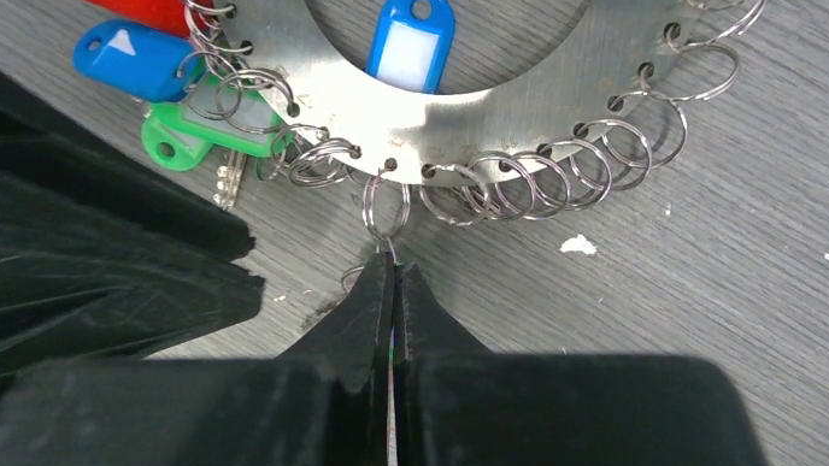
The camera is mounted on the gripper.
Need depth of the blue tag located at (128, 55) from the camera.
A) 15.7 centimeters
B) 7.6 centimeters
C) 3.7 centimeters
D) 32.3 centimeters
A
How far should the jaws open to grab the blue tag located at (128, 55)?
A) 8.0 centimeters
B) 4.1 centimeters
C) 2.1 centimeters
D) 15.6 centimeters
C
